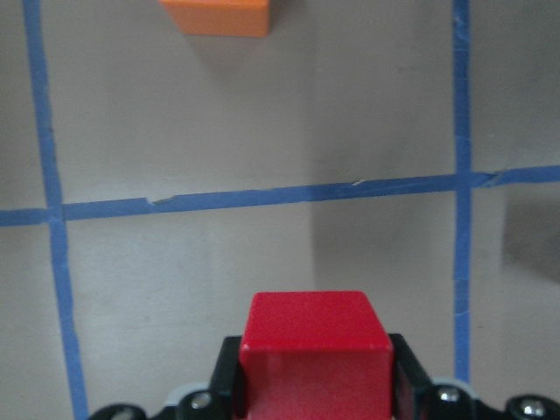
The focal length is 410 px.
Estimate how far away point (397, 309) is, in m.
0.256
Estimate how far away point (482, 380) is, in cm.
26.4
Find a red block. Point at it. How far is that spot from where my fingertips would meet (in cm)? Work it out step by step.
Where the fingertips would meet: pixel (311, 356), depth ≈ 16.0 cm
Red block: pixel (316, 354), depth ≈ 13.7 cm
Ahead = object depth - fingertip depth = 13.7 - 16.0 = -2.3 cm
Right of the fingertips ≈ 0.0 cm
Down from the fingertips ≈ -0.9 cm
Total distance = √(ahead² + right² + down²) = √((-2.3)² + 0.0² + (-0.9)²) = 2.5 cm
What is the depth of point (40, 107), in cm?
23.2
